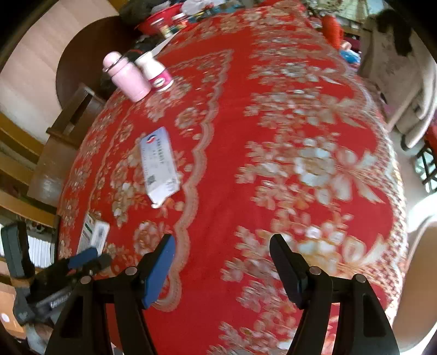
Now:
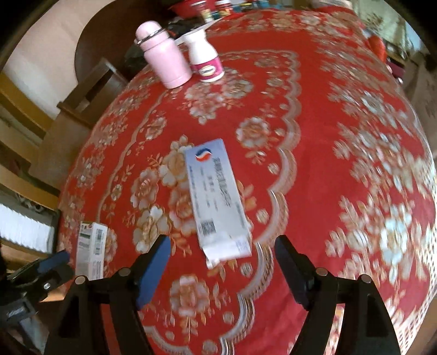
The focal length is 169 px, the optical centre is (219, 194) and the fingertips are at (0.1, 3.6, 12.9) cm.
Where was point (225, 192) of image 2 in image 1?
[161, 156]
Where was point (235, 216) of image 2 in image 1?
[165, 168]
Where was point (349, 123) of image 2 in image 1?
[262, 90]
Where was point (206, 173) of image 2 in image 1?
[151, 149]
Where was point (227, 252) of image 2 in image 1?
[162, 193]
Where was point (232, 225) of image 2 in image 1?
[164, 174]
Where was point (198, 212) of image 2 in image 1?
[146, 173]
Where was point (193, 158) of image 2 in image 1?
[145, 143]
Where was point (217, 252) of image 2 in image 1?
[156, 195]
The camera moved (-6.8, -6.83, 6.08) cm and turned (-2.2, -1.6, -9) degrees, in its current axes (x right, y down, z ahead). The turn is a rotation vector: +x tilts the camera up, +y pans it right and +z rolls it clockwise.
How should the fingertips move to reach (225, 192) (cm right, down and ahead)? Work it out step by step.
Match in image 1: (161, 156)
Lens distortion: too large to triangulate
Estimated depth ~ 15.3 cm
Right of the camera = (x - centre x) * depth / focal length = (225 - 219) * 15.3 / 169 = 0.5 cm
Down from the camera = (y - centre y) * depth / focal length = (192 - 194) * 15.3 / 169 = -0.2 cm
Offset = (right, down, depth) - fingertips = (0.5, -0.2, 15.3) - (0.1, 3.6, 12.9) = (0.4, -3.8, 2.4) cm
Between the fingers? no
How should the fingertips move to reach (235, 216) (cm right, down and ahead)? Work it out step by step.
Match in image 1: (165, 168)
Lens distortion: small
Without the rotation = (165, 168) rotated by (2.2, 1.6, 9) degrees = (175, 154)
Parallax in y = 154 - 216 = -62 px
Pixels from centre = 154 - 194 = -40 px
Depth = (focal length * move down - pixels from centre * move ahead) / parallax = (169 * (-6.83) - (-40) * 6.08) / (-62) = (-1154.27 - (-243.2)) / (-62) = -911.07 / (-62) = 14.7 cm
Right of the camera = (x - centre x) * depth / focal length = (235 - 219) * 14.7 / 169 = 1.4 cm
Down from the camera = (y - centre y) * depth / focal length = (216 - 194) * 14.7 / 169 = 1.9 cm
Offset = (right, down, depth) - fingertips = (1.4, 1.9, 14.7) - (0.1, 3.6, 12.9) = (1.3, -1.7, 1.8) cm
Between the fingers? no
